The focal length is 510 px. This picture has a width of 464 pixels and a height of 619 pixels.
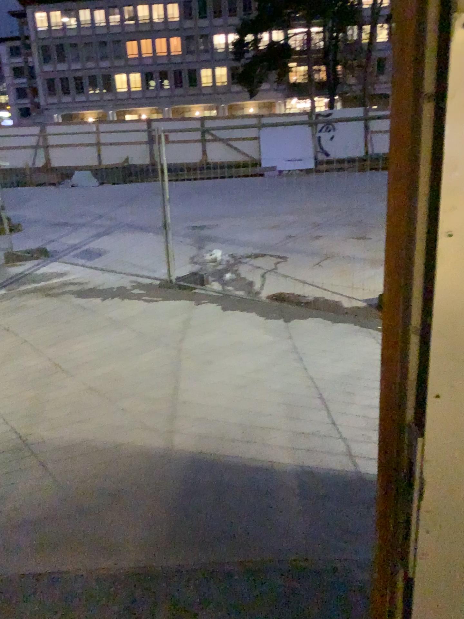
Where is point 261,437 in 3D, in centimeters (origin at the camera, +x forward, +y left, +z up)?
(275, -16, -72)

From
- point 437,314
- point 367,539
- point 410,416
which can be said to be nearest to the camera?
point 437,314

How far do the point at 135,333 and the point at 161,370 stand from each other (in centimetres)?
93

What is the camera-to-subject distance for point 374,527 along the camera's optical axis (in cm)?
81

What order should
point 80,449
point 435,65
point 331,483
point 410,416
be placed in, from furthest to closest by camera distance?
point 80,449 > point 331,483 > point 410,416 > point 435,65

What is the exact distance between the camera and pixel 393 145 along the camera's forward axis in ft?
2.05

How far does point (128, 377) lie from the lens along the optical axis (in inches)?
145

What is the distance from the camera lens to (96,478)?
8.03 ft

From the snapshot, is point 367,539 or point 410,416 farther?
point 367,539

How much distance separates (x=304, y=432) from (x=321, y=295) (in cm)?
230

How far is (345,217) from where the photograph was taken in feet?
15.1

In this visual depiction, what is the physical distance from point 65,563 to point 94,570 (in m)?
0.13

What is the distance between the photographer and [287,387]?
3.34m

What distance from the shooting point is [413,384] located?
646mm

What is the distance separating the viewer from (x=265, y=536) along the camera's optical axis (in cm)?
200

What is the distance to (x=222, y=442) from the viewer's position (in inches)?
107

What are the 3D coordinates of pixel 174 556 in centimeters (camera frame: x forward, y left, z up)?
(192, 21, -95)

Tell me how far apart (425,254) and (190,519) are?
1846mm

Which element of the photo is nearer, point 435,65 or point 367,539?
point 435,65

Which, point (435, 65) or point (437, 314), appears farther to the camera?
point (437, 314)

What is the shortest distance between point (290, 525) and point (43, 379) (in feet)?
7.63

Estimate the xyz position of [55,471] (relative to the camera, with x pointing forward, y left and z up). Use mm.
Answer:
(2539, 869, -836)

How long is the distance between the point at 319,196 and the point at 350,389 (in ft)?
7.13
